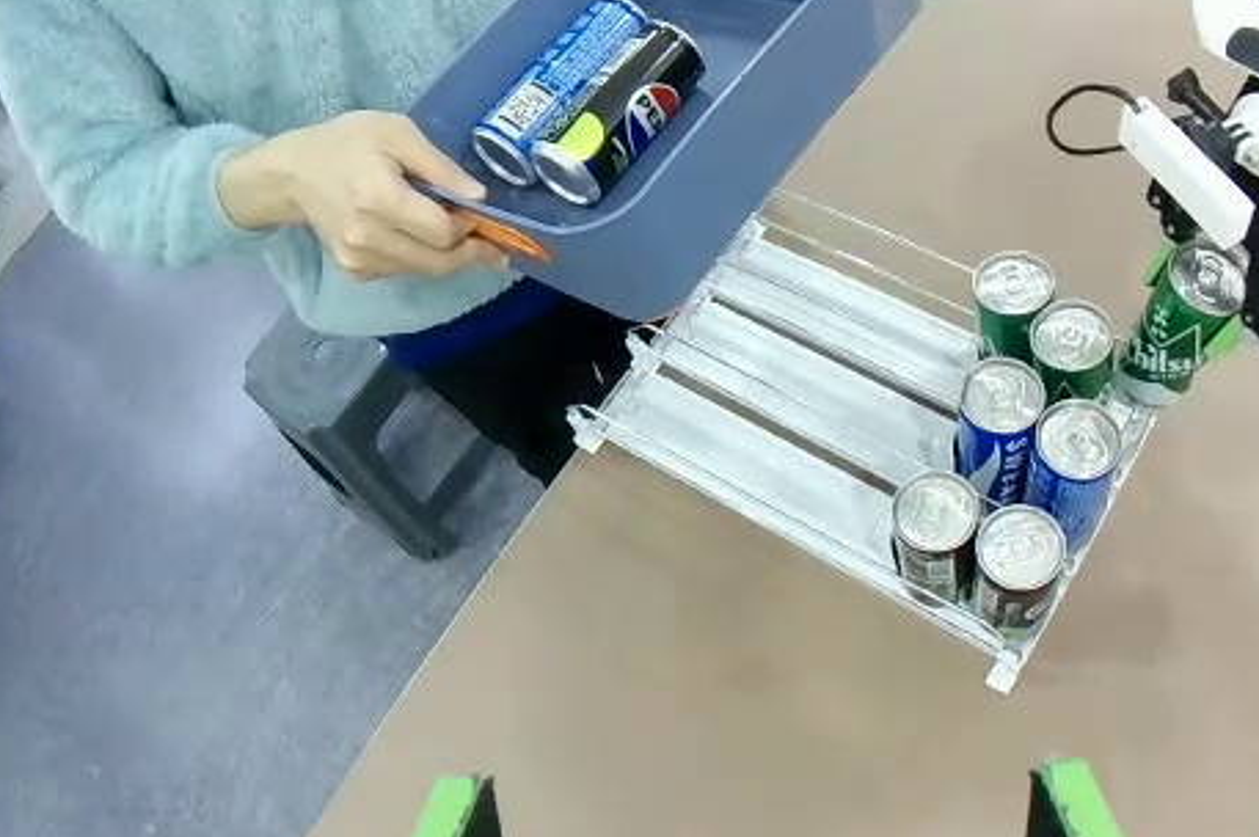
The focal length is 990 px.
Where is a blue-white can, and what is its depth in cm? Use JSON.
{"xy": [1078, 450], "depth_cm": 55.3}
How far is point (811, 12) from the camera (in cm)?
53.1
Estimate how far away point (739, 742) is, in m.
0.656
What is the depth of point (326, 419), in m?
1.423
